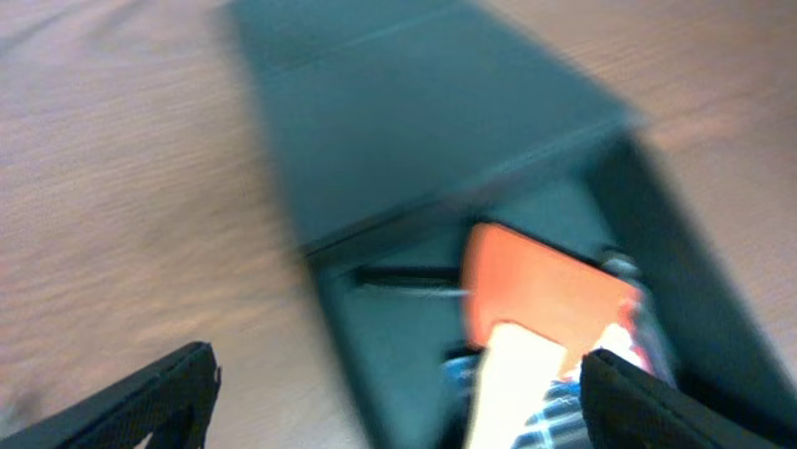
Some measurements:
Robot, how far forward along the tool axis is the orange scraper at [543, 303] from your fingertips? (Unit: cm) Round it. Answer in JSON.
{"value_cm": 12}
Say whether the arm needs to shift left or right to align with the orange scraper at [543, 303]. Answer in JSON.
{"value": "right"}
